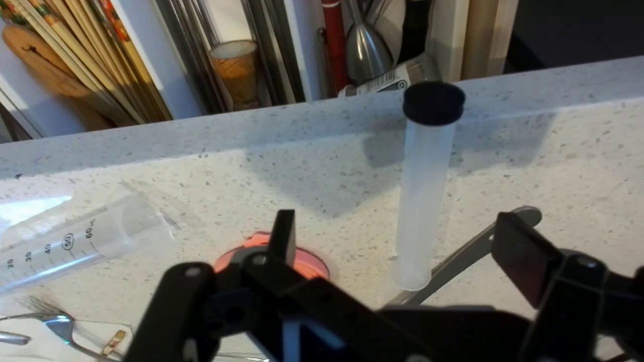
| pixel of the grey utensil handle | (x=467, y=257) |
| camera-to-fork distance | 33.7 cm |
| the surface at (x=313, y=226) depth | 25.2 cm |
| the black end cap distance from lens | 16.8 cm |
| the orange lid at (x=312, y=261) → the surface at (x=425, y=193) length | 10.2 cm |
